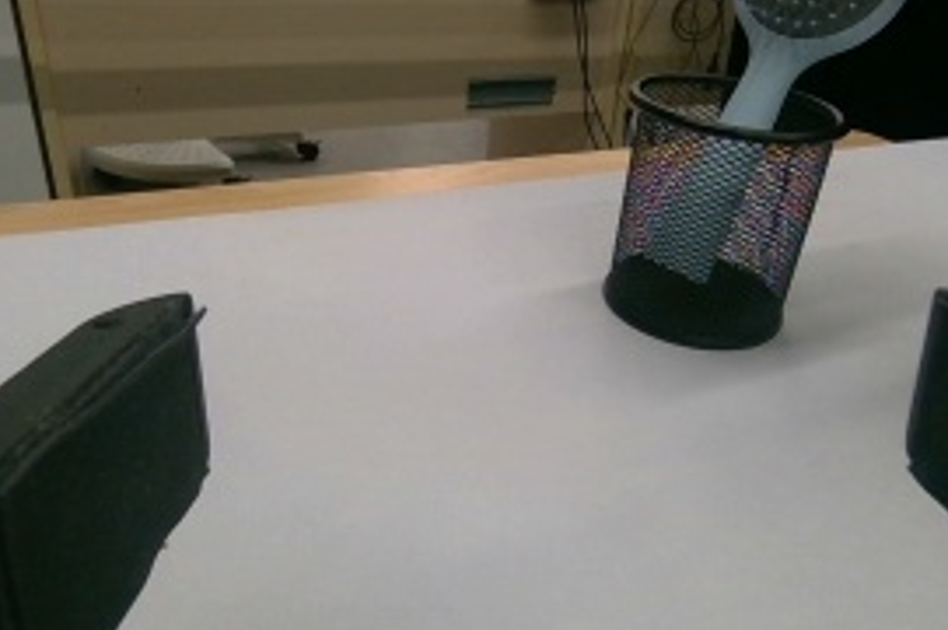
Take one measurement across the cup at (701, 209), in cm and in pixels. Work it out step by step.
Physical size ≈ 7.4 cm
Opposite edges: (627, 194), (805, 232)
Apparent size = √((805 − 627)² + (232 − 194)²) = 182 px
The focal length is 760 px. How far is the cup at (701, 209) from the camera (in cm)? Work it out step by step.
Distance from the camera = focal length × physical size / apparent size = 760 × 7.4 / 182 = 30.9 cm
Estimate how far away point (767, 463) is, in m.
0.265
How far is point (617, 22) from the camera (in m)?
1.631
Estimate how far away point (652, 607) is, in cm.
20.9
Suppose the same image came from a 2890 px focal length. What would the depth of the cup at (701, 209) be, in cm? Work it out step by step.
Distance from the camera = focal length × physical size / apparent size = 2890 × 7.4 / 182 = 117.5 cm
